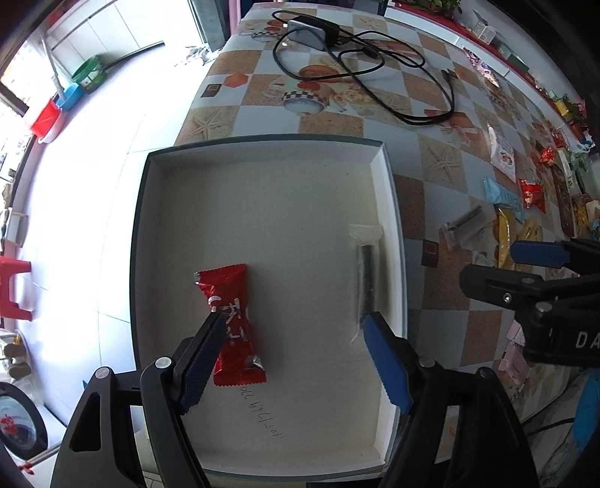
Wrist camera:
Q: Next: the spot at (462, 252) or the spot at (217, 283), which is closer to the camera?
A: The spot at (217, 283).
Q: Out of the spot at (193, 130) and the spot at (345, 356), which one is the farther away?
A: The spot at (193, 130).
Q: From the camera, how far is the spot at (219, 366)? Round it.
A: 15 centimetres.
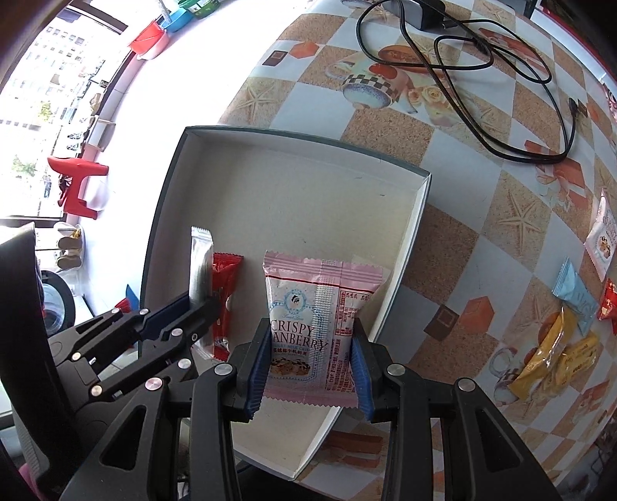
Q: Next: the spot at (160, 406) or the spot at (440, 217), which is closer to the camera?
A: The spot at (160, 406).
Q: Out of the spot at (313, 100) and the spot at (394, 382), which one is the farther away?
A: The spot at (313, 100).
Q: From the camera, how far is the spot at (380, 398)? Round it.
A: 7 centimetres.
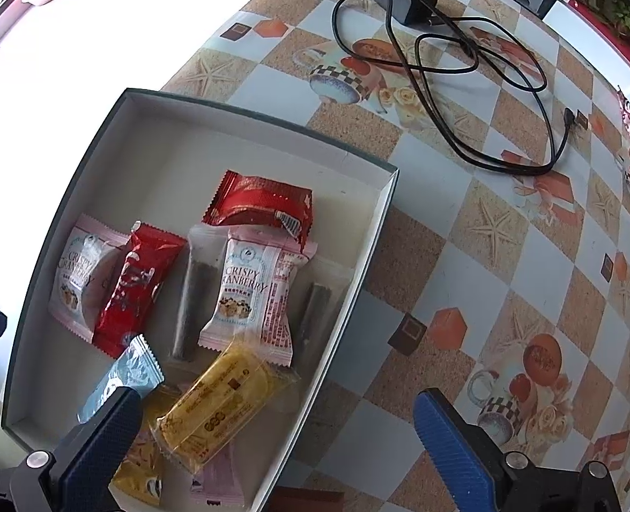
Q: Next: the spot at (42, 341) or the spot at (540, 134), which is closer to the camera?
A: The spot at (42, 341).
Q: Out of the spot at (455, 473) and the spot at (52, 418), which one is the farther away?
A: The spot at (52, 418).
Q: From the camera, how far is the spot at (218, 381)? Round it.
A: 17 centimetres.
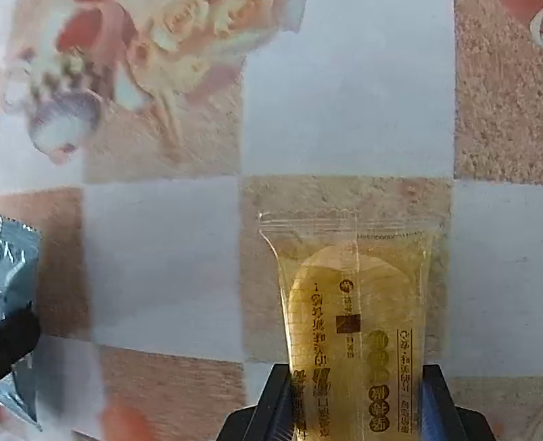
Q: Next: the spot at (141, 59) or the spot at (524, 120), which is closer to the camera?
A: The spot at (524, 120).
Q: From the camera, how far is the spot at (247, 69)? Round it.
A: 13 centimetres.
